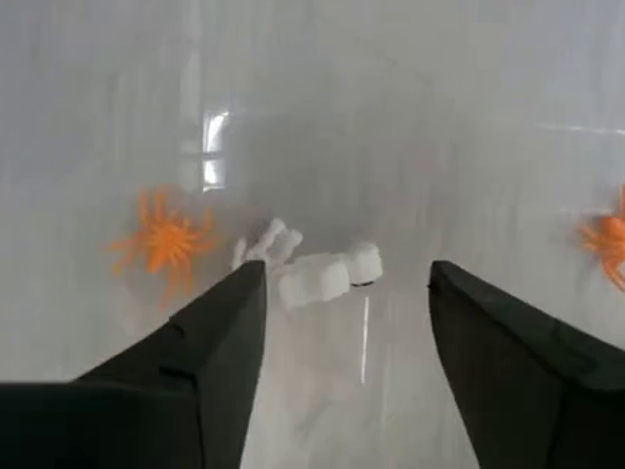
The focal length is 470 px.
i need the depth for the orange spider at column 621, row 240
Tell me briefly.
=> That's 0.155 metres.
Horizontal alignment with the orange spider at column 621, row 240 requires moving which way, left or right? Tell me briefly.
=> Hmm, right.
